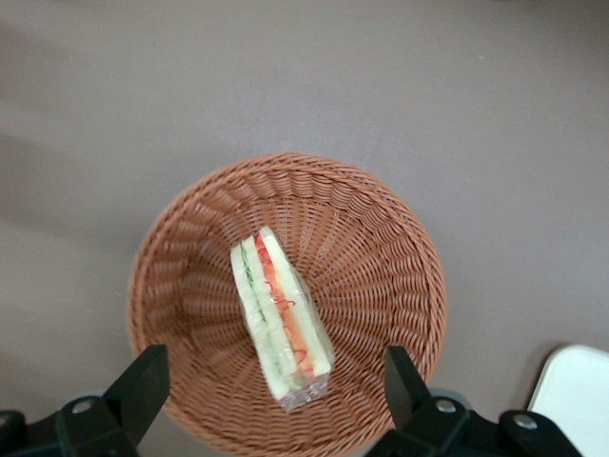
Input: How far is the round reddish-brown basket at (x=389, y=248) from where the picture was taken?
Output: 36.9 cm.
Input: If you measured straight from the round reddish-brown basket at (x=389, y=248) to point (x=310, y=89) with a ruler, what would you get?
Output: 17.9 cm.
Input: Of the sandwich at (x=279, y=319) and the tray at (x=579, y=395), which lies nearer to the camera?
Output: The sandwich.
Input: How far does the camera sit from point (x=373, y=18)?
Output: 37.1 cm.
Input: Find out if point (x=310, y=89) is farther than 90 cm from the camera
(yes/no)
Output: No.
